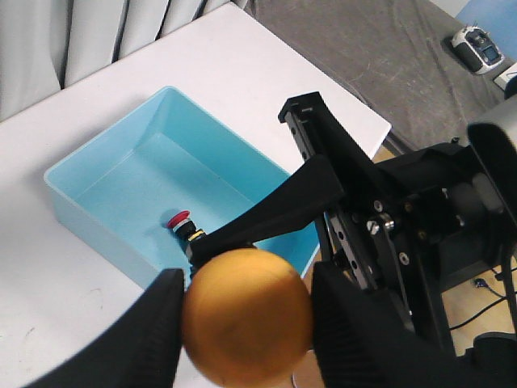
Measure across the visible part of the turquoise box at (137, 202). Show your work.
True size ≈ 24.2 cm
Edges: (93, 246), (219, 123)
Size in pixels = √((219 − 93)² + (246 − 123)²) = 176 px
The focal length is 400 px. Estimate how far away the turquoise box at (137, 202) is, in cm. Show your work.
Distance = focal length × true size ÷ size in pixels = 400 × 24.2 ÷ 176 = 55.0 cm
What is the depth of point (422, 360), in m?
0.069
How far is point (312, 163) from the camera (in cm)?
17.8
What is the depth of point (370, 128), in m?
0.890
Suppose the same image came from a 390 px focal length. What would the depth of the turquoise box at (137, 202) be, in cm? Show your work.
Distance = focal length × true size ÷ size in pixels = 390 × 24.2 ÷ 176 = 53.6 cm
